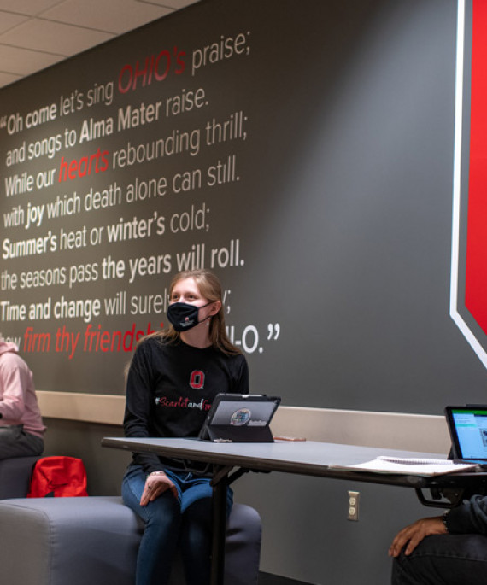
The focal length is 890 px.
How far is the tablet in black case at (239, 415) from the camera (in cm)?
301.8
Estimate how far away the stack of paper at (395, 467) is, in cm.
217.2
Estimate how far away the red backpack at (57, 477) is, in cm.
532.0
